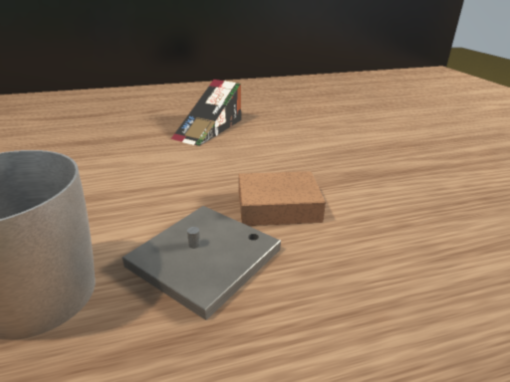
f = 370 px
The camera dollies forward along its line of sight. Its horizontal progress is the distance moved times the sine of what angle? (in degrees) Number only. 59
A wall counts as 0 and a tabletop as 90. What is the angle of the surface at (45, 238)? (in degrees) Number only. 3
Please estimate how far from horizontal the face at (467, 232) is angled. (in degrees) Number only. 0
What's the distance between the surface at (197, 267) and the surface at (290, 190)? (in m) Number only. 0.113
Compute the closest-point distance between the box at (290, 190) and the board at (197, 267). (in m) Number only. 0.006
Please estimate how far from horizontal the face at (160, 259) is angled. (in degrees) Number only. 0
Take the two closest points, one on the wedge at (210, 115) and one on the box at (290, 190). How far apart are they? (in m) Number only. 0.124
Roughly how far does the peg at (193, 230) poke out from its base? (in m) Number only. 0.014
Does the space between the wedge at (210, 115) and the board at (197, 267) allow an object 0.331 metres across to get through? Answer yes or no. no
